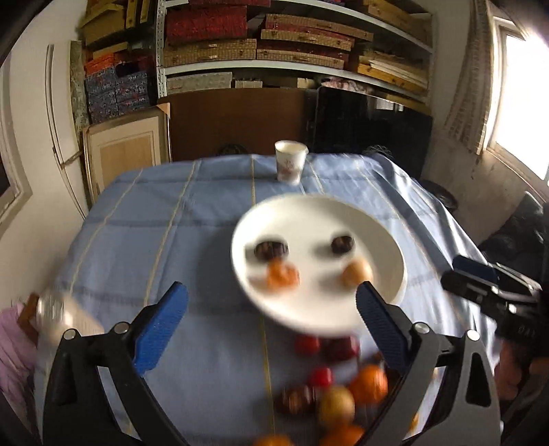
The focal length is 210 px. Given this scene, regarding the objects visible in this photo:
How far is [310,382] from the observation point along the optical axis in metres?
0.168

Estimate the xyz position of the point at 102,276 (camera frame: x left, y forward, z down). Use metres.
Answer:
(0.270, 0.251, 0.079)

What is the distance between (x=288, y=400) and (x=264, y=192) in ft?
1.259

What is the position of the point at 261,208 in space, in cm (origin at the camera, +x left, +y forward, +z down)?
(1.7, 34.6, -3.0)

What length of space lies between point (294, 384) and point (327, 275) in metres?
0.156

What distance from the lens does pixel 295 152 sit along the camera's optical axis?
16.70 inches

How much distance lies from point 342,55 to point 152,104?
125.2cm

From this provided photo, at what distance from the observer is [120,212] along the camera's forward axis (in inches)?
14.40

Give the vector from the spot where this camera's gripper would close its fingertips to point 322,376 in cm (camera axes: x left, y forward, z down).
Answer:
(-5.1, 3.8, 11.6)

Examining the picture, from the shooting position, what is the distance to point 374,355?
20.1cm

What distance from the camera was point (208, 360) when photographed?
7.65 inches

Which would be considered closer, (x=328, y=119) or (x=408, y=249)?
(x=408, y=249)

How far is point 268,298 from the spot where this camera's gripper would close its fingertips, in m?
0.130

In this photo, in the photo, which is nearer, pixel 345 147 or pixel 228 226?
pixel 228 226

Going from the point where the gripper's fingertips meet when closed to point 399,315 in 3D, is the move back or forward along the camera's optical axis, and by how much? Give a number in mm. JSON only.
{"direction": "back", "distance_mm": 58}

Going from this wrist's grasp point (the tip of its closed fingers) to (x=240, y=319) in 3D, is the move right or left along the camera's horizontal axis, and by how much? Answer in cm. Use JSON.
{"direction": "left", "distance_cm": 3.8}

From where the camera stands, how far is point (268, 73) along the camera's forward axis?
106.1 cm

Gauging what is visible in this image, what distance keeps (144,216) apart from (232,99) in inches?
38.60

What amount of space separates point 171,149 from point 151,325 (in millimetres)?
1296

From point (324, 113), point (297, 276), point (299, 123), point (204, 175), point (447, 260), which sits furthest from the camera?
point (299, 123)

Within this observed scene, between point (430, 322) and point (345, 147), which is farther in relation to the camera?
point (345, 147)

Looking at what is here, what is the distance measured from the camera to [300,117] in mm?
1158

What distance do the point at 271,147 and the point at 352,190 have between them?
0.890 meters

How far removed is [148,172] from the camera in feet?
1.645

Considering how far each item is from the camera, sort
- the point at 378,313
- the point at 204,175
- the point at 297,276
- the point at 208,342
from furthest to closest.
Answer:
the point at 204,175 > the point at 297,276 > the point at 208,342 > the point at 378,313

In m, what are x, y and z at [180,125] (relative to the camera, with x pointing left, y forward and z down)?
(0.539, 1.064, -0.597)

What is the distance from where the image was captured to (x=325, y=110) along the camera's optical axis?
1.059 m
